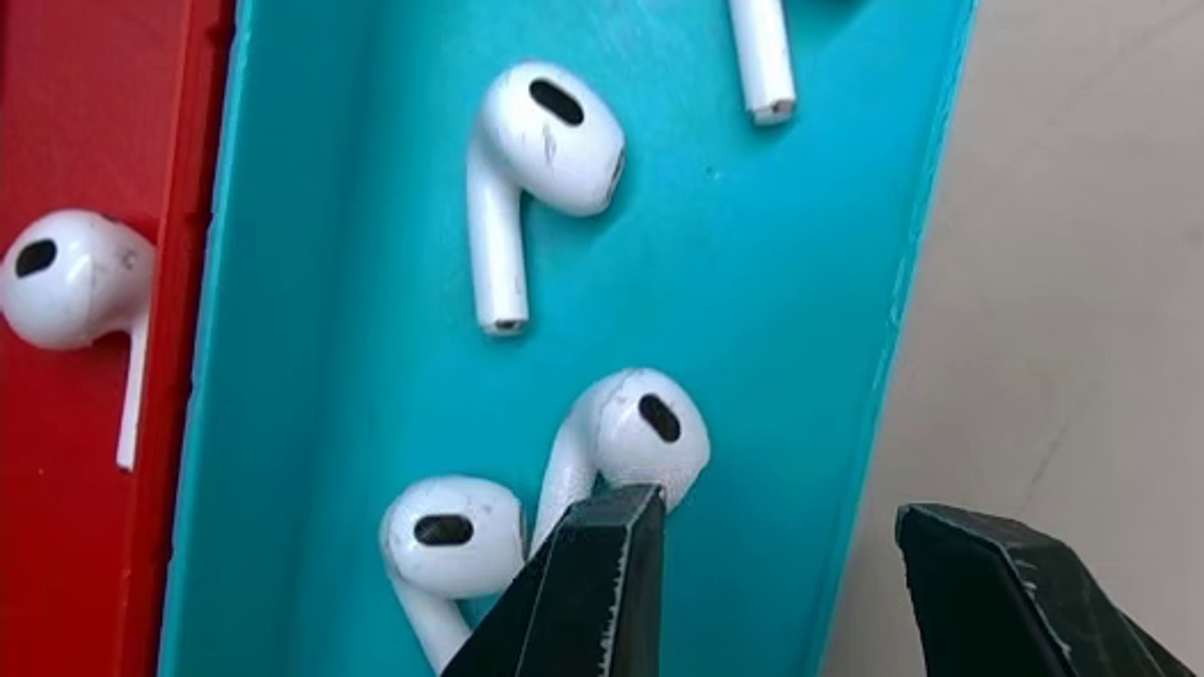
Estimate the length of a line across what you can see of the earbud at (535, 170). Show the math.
Actual span ≈ 2.8 cm
Endpoints: (476, 290), (580, 82)
Span in the image = √((580 − 476)² + (290 − 82)²) = 233 px
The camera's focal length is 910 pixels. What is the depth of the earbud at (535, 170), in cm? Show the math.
Distance = focal length × actual span / span in the image = 910 × 2.8 / 233 = 10.9 cm
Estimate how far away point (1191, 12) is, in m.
0.11
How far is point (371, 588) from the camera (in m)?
0.12
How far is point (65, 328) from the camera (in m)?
0.10
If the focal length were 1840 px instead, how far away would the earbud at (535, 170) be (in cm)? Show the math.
Distance = focal length × actual span / span in the image = 1840 × 2.8 / 233 = 22.1 cm
